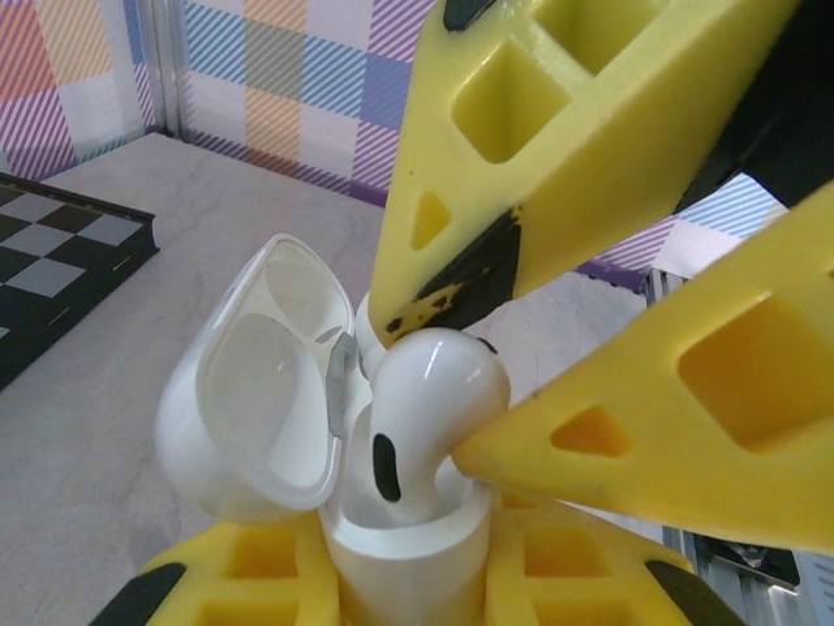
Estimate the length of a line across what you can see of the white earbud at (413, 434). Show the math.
True size ≈ 1.9 cm
Opposite edges: (378, 491), (473, 338)
Size in pixels = sqrt((473 - 378)^2 + (491 - 338)^2) = 180 px
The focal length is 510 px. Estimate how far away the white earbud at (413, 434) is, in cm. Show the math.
Depth = focal length * true size / size in pixels = 510 * 1.9 / 180 = 5.4 cm
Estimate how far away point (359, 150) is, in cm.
72.9
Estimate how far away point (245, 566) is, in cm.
6.4
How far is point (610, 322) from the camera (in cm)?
57.7
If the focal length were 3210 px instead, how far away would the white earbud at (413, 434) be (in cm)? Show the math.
Depth = focal length * true size / size in pixels = 3210 * 1.9 / 180 = 33.9 cm
